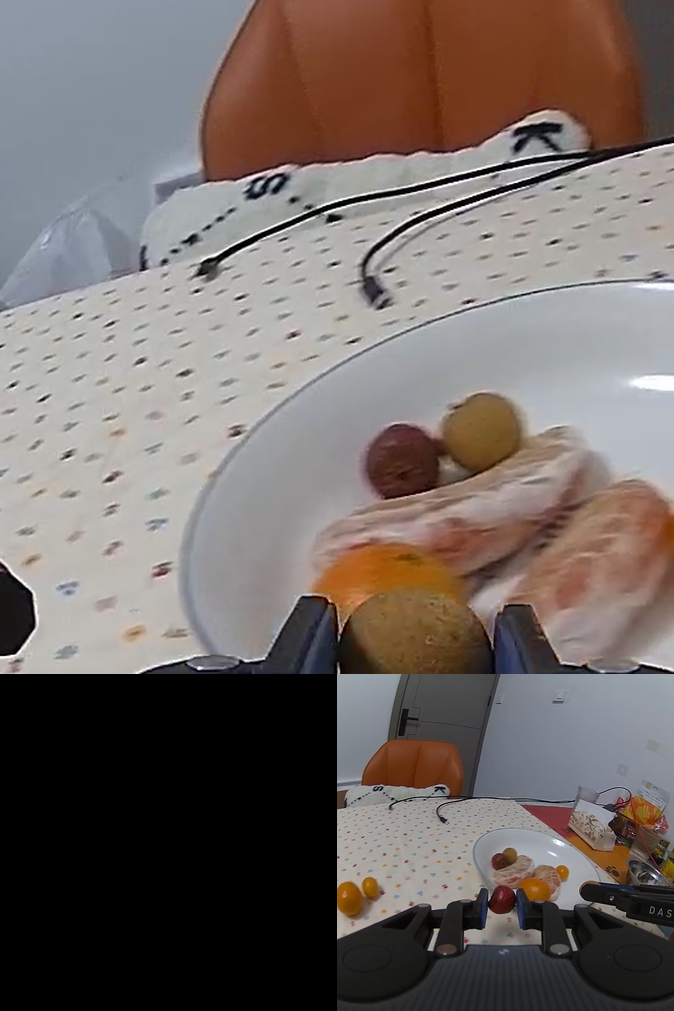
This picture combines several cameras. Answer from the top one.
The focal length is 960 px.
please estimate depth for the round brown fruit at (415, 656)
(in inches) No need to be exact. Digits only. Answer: 5
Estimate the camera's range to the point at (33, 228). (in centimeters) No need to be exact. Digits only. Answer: 196
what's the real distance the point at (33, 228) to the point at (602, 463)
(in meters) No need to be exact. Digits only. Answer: 1.84
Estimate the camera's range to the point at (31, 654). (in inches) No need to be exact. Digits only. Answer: 12
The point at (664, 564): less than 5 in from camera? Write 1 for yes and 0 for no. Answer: 0
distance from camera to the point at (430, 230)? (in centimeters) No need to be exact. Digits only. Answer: 55
